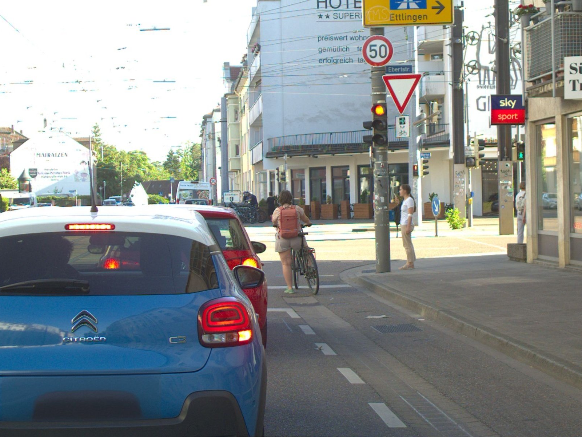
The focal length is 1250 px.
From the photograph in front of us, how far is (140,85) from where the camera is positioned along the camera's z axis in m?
45.7

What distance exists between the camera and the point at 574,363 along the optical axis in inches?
409

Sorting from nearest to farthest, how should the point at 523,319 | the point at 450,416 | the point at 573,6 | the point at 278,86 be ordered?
the point at 450,416 < the point at 523,319 < the point at 573,6 < the point at 278,86

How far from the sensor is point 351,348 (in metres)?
13.1

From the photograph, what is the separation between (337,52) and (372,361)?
62.9 metres

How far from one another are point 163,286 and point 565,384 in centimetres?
526

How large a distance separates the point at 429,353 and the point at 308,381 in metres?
2.04

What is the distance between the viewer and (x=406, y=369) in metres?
11.5

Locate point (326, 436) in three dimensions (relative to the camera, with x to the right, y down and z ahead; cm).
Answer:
(23, 141, 814)

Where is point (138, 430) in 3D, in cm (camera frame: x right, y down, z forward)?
(-68, 93, 552)

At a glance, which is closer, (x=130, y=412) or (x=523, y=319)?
(x=130, y=412)

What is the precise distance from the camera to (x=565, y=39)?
758 inches

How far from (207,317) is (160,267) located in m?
0.33

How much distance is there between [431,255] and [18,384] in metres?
24.8

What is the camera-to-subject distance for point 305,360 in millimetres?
12016

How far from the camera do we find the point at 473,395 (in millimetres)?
9751

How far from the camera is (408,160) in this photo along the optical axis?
6862 centimetres

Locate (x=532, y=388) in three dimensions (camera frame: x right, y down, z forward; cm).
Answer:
(193, 135, 999)

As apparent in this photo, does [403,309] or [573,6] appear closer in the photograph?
[403,309]

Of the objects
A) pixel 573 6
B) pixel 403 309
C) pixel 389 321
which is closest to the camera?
pixel 389 321

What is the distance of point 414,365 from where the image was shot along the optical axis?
38.0 feet

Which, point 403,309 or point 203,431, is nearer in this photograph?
point 203,431

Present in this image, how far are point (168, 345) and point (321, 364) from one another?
20.6ft
